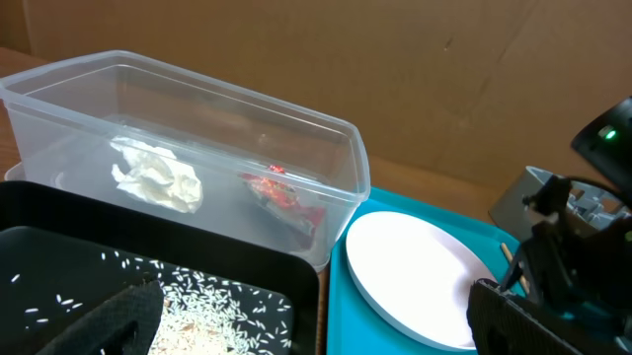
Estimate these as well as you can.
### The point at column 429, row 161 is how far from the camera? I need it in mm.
652 mm or so.

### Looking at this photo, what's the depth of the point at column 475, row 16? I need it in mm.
Roughly 513 mm.

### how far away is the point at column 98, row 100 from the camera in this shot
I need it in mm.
Approximately 366 mm.

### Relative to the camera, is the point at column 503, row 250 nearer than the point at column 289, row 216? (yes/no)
no

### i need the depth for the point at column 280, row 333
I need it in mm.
About 257 mm from the camera.

